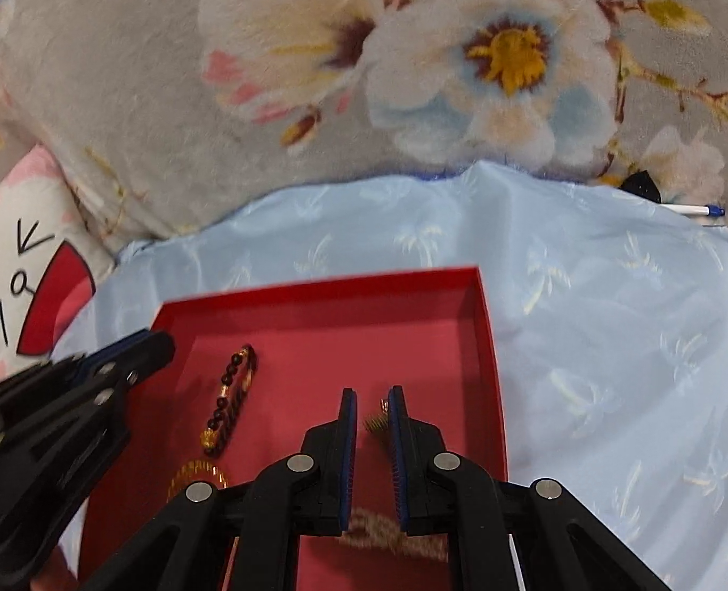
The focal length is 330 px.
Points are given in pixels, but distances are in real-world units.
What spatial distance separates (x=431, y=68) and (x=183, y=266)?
1.063 feet

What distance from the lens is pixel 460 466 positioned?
0.068m

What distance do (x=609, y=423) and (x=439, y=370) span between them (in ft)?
0.372

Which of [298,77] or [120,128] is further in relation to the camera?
[120,128]

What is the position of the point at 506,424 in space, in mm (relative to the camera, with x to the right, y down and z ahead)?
(81, 72, 164)

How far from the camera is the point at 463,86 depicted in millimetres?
223

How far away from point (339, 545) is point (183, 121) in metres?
0.388

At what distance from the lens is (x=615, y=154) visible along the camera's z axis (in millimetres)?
231

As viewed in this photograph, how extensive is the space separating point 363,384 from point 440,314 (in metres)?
0.068

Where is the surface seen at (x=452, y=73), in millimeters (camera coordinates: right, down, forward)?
(69, -180, 215)

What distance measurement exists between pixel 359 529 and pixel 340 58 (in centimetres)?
32.4

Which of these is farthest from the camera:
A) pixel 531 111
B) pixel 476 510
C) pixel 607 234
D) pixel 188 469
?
pixel 531 111

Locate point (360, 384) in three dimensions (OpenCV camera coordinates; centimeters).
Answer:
(-0.2, 5.6, 20.4)

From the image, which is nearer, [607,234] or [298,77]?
[607,234]

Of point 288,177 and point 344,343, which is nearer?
point 344,343

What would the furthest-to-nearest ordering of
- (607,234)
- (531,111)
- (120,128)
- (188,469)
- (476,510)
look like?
(120,128)
(531,111)
(607,234)
(188,469)
(476,510)

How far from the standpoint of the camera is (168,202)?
1.234 feet

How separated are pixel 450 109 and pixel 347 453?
10.74 inches

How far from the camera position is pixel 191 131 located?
28.7 centimetres

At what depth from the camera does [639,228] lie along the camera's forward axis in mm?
201

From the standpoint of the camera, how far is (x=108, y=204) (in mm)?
385

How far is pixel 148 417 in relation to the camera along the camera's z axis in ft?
0.662

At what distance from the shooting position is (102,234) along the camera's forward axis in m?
0.445
